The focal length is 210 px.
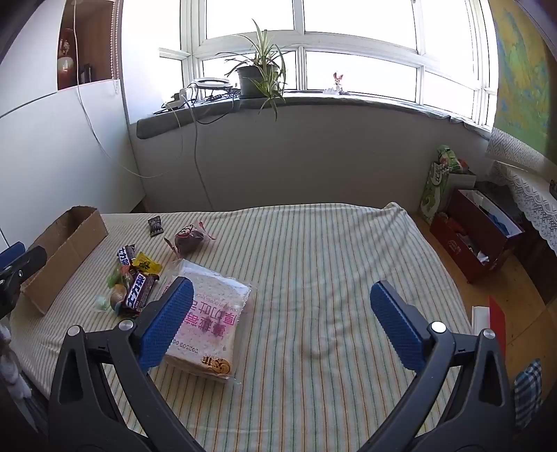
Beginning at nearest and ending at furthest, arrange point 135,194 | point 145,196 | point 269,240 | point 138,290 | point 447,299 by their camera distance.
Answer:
point 447,299 < point 138,290 < point 269,240 < point 135,194 < point 145,196

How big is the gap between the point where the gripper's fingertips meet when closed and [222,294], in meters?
0.10

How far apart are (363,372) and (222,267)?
0.740 ft

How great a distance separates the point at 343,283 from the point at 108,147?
31.94 inches

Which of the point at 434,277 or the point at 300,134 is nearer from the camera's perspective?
the point at 434,277

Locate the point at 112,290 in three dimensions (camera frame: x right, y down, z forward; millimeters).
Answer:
(-260, 110, 243)

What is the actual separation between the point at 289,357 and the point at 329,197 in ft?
2.17

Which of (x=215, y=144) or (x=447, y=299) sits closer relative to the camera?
(x=447, y=299)

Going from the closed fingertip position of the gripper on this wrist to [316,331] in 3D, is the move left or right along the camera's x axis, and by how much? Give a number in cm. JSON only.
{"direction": "right", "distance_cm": 3.7}

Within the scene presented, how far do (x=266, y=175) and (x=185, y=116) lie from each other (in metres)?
0.36

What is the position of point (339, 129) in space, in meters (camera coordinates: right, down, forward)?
(0.195, -0.294, 0.642)

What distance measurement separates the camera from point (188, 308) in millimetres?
96

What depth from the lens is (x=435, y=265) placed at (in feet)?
0.80

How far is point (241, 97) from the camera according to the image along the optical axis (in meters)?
0.62

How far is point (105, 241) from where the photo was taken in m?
0.34

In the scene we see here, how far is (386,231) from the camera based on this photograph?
1.048ft

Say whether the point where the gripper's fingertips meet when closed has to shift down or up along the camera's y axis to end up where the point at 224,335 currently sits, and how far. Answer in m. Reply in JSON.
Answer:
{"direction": "down", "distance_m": 0.070}

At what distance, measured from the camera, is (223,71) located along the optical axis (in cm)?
115.1

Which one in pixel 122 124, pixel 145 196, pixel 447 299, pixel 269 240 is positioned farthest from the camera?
pixel 145 196

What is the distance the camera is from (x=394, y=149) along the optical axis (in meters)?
0.67

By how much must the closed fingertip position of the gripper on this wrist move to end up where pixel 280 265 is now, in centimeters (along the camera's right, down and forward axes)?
(-0.1, 2.6, 15.9)

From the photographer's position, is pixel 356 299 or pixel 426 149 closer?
pixel 356 299

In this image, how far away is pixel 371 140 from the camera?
65.5 centimetres

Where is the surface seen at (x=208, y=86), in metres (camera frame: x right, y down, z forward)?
(-0.380, -0.697, 0.922)

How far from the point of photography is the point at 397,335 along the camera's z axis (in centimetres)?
6.9

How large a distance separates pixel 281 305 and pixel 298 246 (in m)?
0.11

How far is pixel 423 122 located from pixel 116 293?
95.0cm
